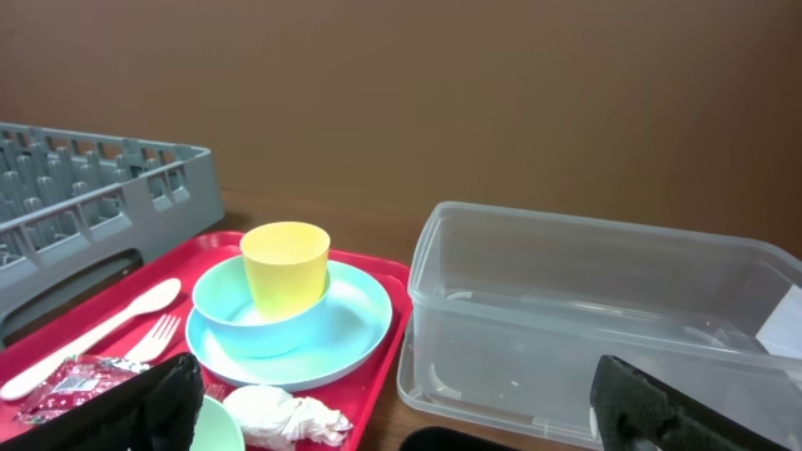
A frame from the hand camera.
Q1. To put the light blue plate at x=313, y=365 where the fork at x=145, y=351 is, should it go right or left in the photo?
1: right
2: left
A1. 2

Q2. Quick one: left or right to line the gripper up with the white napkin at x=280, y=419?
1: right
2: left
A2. 2

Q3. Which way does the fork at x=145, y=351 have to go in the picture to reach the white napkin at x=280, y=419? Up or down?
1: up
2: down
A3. 2

